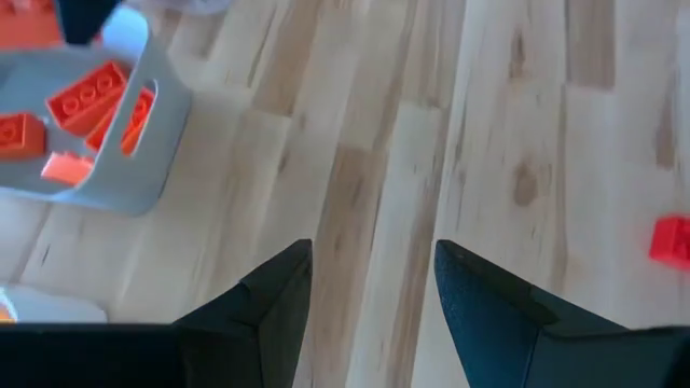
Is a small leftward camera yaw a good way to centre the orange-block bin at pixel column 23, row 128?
Yes

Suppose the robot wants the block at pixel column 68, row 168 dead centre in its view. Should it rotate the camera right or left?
Left

